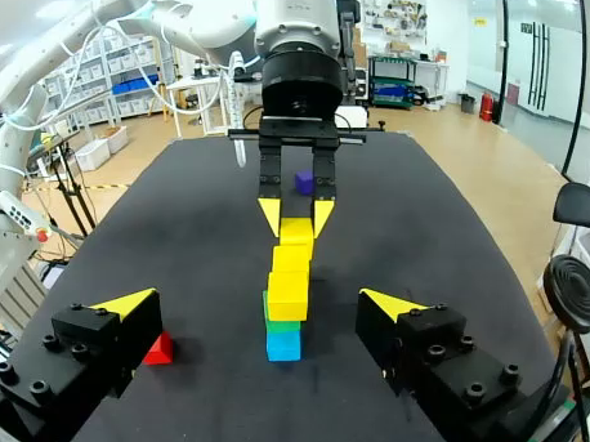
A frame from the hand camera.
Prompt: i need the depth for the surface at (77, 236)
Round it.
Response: 146 centimetres.

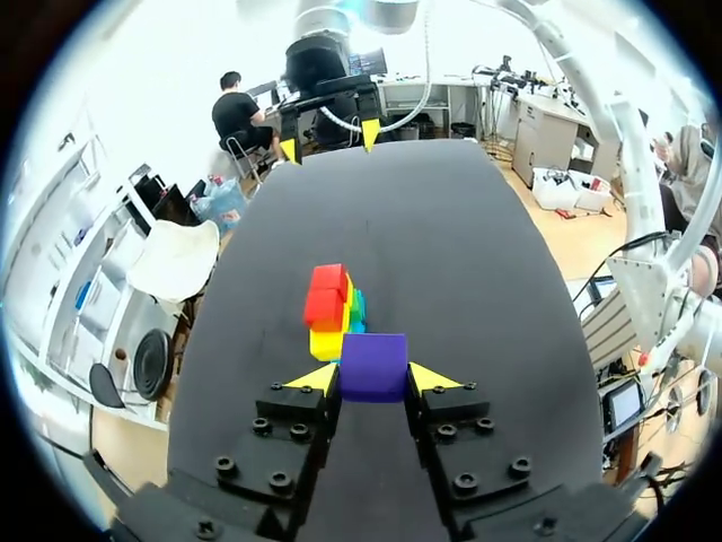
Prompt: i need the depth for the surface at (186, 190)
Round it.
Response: 168 centimetres.

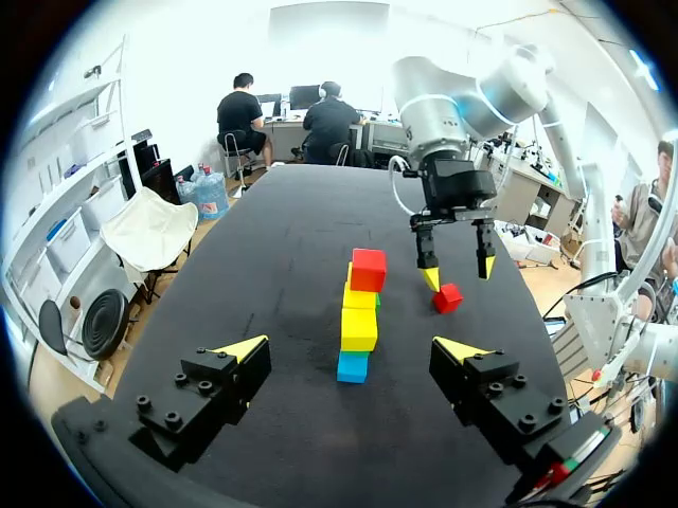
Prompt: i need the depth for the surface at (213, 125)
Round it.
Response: 198 centimetres.

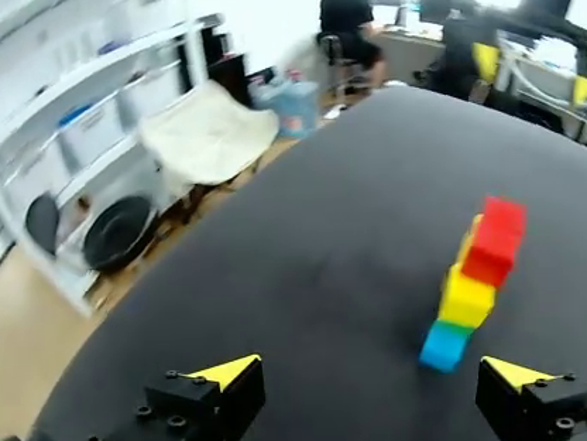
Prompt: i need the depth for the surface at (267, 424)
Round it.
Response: 20 centimetres.

